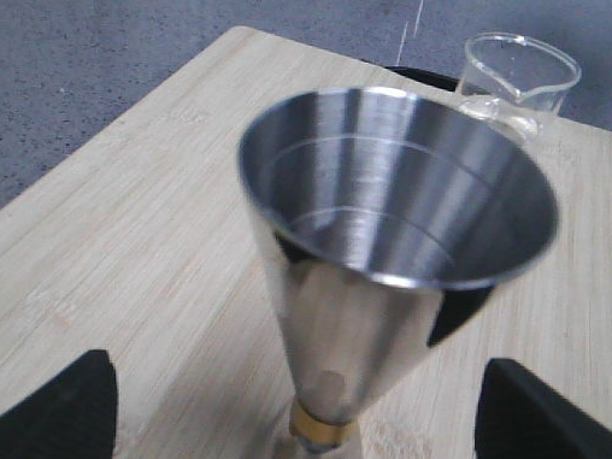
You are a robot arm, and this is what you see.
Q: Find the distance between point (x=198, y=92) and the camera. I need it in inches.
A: 12.7 inches
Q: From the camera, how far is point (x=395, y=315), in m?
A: 0.077 metres
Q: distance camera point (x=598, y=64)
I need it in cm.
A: 46.7 centimetres
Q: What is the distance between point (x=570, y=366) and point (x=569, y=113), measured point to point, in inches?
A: 9.4 inches
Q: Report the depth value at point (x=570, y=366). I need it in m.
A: 0.213 metres
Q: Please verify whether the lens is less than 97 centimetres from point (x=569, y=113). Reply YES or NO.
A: YES
